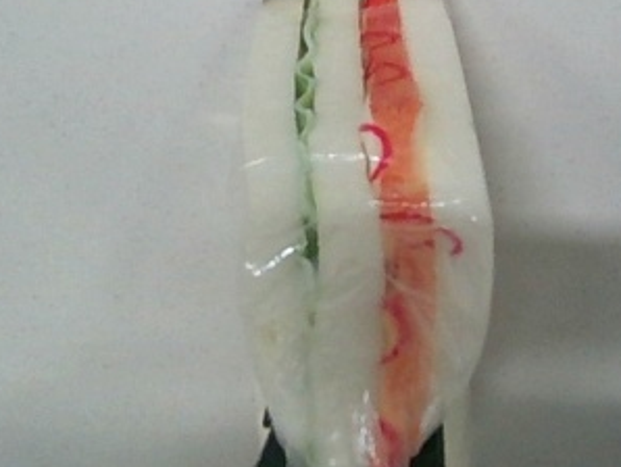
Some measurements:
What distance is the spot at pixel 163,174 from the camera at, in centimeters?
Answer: Approx. 23.0 centimeters
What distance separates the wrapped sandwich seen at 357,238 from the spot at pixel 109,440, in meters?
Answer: Approx. 0.145 meters
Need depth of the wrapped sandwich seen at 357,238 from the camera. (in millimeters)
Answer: Approx. 132 millimeters
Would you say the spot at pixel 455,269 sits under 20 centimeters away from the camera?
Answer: Yes
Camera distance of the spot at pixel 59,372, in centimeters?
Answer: Approx. 24.6 centimeters
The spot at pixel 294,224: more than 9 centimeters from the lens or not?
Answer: Yes
